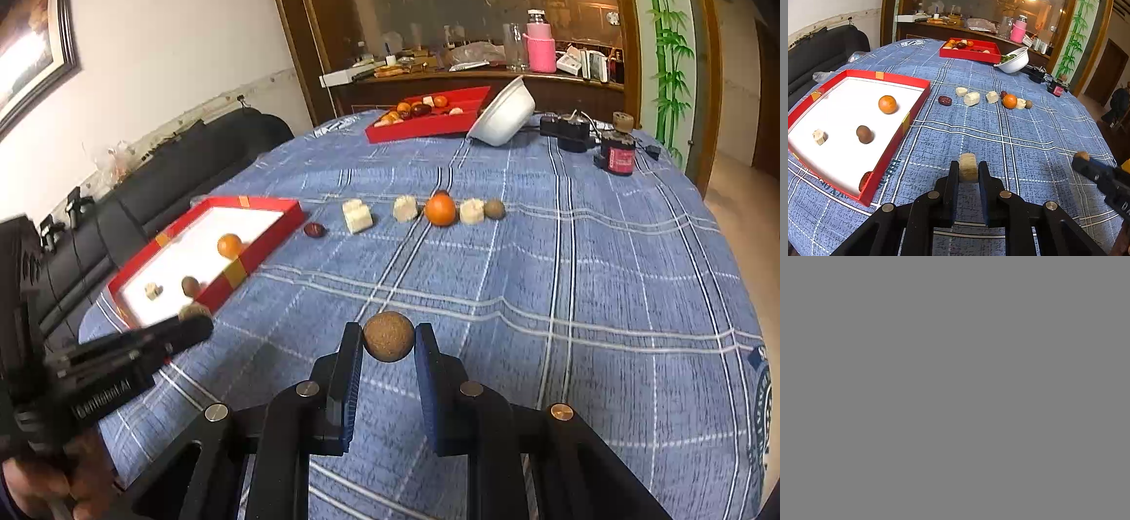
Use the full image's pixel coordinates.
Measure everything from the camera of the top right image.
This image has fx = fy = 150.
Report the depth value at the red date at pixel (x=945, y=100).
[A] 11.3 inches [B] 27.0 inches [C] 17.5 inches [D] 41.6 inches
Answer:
A
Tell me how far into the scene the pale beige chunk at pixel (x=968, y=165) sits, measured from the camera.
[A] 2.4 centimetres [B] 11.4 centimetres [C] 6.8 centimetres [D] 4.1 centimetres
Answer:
B
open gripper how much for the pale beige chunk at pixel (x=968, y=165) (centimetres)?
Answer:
1.4 centimetres.
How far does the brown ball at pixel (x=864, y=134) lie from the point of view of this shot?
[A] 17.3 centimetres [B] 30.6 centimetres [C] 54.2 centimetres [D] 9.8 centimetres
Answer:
A
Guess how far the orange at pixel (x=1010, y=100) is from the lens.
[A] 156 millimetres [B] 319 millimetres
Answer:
B
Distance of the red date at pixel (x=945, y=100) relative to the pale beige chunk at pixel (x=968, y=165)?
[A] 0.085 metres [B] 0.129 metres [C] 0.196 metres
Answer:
C
